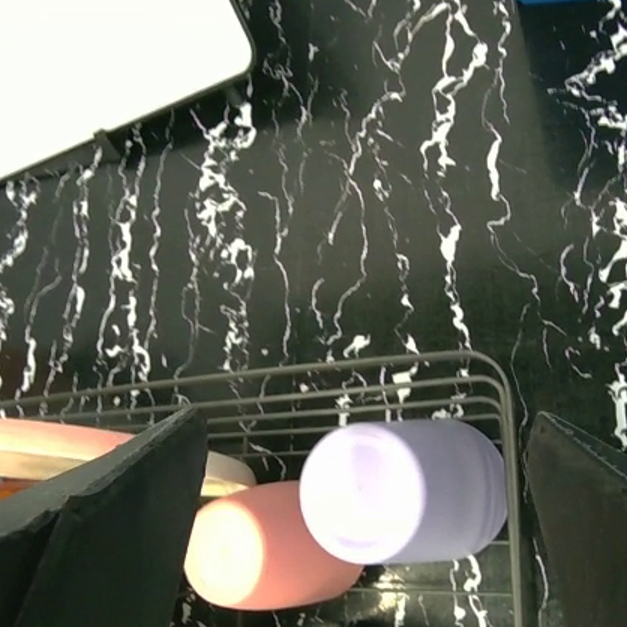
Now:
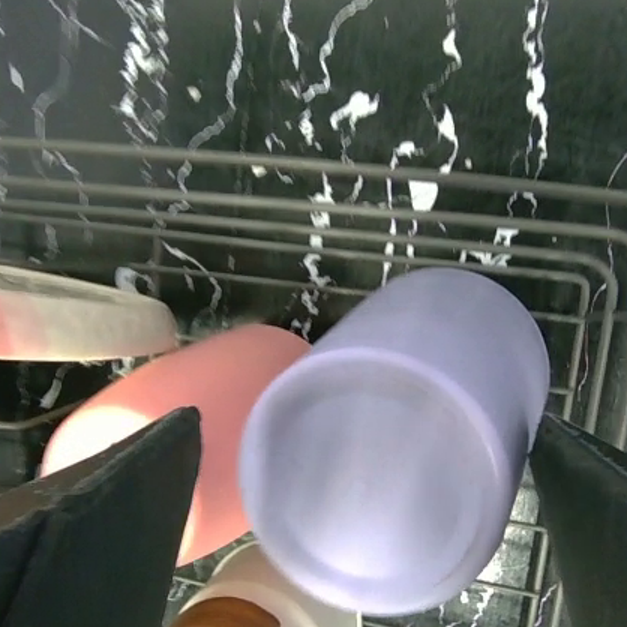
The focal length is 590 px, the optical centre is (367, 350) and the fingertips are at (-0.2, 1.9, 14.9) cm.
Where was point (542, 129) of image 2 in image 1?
[466, 337]
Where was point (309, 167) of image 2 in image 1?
[333, 366]
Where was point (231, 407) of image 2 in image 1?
[285, 505]
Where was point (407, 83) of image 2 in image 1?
[385, 325]
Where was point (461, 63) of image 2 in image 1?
[413, 309]
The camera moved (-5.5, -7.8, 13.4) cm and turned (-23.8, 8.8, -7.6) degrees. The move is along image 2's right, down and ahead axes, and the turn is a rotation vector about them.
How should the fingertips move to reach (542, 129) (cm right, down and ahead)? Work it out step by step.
In image 1: (466, 337)
Lens distortion: small
Corrected for the turn = (466, 337) rotated by (23.8, -8.8, 7.6) degrees = (397, 85)
Parallax in x = 397 − 542 = -145 px
Pixels from centre = 397 − 367 = 30 px
Depth = (focal length × move right − pixels from centre × move ahead) ÷ parallax = (590 × (-5.5) − 30 × 13.4) ÷ (-145) = (-3245 − 402) ÷ (-145) = -3647 ÷ (-145) = 25.2 cm
Right of the camera = (x − centre x) × depth ÷ focal length = (542 − 367) × 25.2 ÷ 590 = 7.5 cm
Down from the camera = (y − centre y) × depth ÷ focal length = (129 − 350) × 25.2 ÷ 590 = -9.4 cm
Offset = (right, down, depth) − fingertips = (7.5, -9.4, 25.2) − (-0.2, 1.9, 14.9) = (7.7, -11.3, 10.3) cm
If I closed now, would that point be between the fingertips? no
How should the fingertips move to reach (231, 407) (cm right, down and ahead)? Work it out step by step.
In image 1: (285, 505)
Lens distortion: small
Corrected for the turn = (285, 505) rotated by (23.8, -8.8, 7.6) degrees = (187, 238)
Parallax in y = 238 − 407 = -169 px
Pixels from centre = 238 − 350 = -112 px
Depth = (focal length × move down − pixels from centre × move ahead) ÷ parallax = (590 × (-7.8) − (-112) × 13.4) ÷ (-169) = (-4602 − (-1500.8)) ÷ (-169) = -3101.2 ÷ (-169) = 18.4 cm
Right of the camera = (x − centre x) × depth ÷ focal length = (231 − 367) × 18.4 ÷ 590 = -4.2 cm
Down from the camera = (y − centre y) × depth ÷ focal length = (407 − 350) × 18.4 ÷ 590 = 1.8 cm
Offset = (right, down, depth) − fingertips = (-4.2, 1.8, 18.4) − (-0.2, 1.9, 14.9) = (-4.0, -0.1, 3.5) cm
If I closed now, would that point be between the fingertips? no
